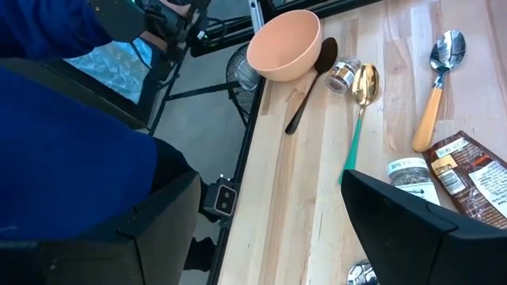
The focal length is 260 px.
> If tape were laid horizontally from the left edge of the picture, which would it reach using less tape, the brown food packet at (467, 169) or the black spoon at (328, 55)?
the black spoon
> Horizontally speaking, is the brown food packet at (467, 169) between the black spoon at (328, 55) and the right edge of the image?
yes
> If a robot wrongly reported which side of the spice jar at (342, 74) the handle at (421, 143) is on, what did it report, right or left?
left
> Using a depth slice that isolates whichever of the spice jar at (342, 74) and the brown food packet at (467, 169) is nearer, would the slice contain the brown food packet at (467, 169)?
yes
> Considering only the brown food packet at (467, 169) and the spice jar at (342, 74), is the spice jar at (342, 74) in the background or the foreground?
the background
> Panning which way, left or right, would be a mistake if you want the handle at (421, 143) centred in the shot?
left
